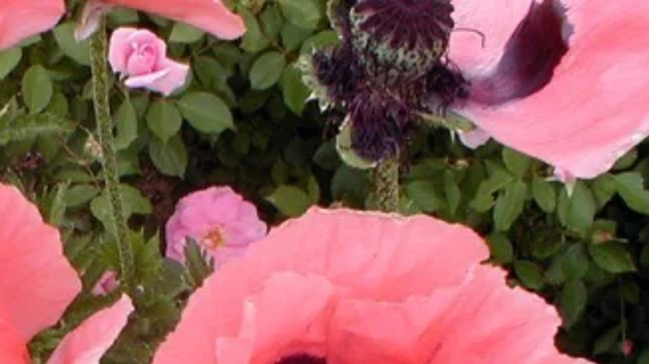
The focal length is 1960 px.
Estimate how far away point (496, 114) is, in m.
0.586
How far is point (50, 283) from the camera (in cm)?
54.0
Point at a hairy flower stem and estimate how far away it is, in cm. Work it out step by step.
Location: (110, 154)
Edges: (102, 22), (128, 289)
Span in the image = sqrt((128 - 102)^2 + (289 - 22)^2) = 268 px
Real span: about 8.5 cm
Distance = focal length * real span / span in the image = 1960 * 8.5 / 268 = 62.2 cm
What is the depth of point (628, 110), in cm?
54.9
